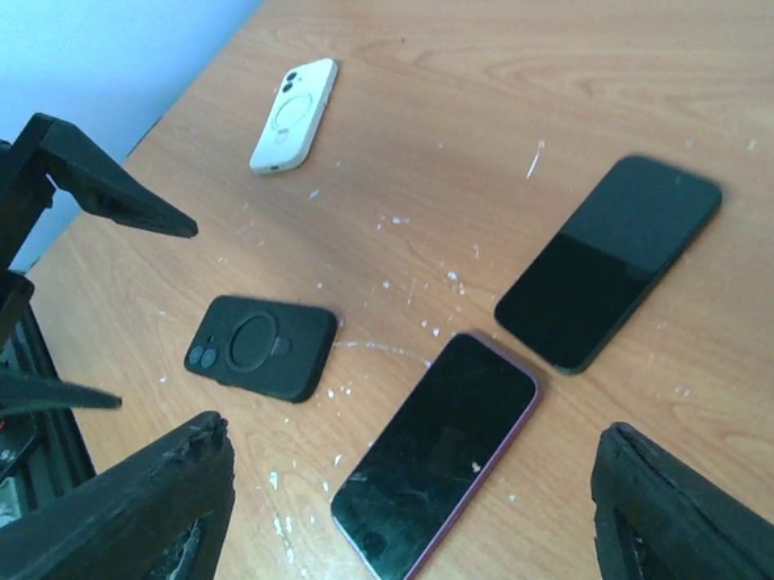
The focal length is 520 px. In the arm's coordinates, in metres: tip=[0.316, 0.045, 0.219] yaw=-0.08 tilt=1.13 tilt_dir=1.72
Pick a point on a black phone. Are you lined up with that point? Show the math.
Black phone: pixel (265, 347)
Spot straight below the gripper: (606, 541)
Offset right in the picture ≈ -0.236 m
Offset up in the picture ≈ 0.149 m
Picture right, in the arm's axes = (cos(yaw), sin(yaw)) = (cos(-0.08), sin(-0.08)) = (0.997, -0.080)
Picture up, in the arm's axes = (-sin(yaw), cos(yaw)) = (0.080, 0.997)
Move = offset right × picture right + offset up × picture up = -0.236 × (0.997, -0.080) + 0.149 × (0.080, 0.997) = (-0.223, 0.167) m
New position = tip + move = (0.316, 0.045) + (-0.223, 0.167) = (0.093, 0.212) m
Distance to move = √((-0.223)² + 0.167²) = 0.279 m
Lined up (within 0.02 m)? 0.279 ≥ 0.02, so no
